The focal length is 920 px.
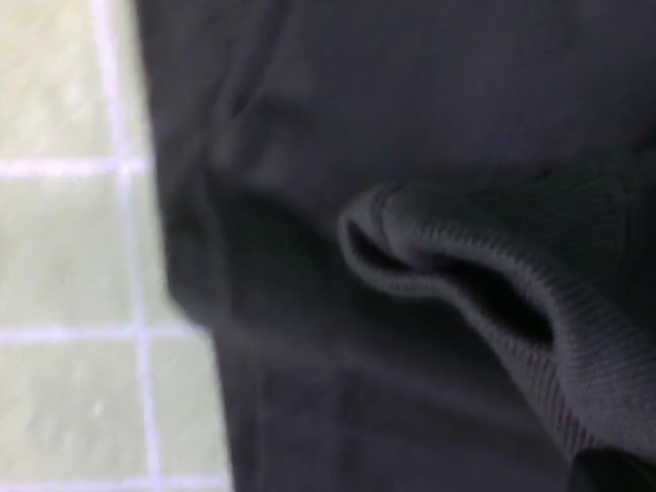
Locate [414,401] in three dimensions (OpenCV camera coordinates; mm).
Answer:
(20, 35, 209)

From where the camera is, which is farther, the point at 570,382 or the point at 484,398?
the point at 484,398

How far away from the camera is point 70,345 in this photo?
0.682 feet

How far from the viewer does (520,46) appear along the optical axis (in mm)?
193

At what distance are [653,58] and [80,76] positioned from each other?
0.118m

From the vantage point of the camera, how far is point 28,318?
207 mm

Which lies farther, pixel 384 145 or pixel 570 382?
pixel 384 145

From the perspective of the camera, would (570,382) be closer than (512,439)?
Yes

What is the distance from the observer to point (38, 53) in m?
0.194

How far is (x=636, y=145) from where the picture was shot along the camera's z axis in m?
0.195

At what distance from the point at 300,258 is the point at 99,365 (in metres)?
0.054

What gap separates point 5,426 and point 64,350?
24 mm

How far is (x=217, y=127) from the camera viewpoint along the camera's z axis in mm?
197

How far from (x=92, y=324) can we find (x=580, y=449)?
0.122m

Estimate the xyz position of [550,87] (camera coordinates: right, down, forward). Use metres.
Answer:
(0.046, -0.033, 0.194)

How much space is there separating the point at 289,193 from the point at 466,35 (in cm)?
4.9

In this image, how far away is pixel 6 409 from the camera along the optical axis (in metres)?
0.211

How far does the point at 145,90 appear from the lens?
0.642ft

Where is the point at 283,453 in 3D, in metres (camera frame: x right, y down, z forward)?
(-0.011, 0.049, 0.213)

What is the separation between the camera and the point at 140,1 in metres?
0.192

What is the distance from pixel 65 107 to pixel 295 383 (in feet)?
0.259
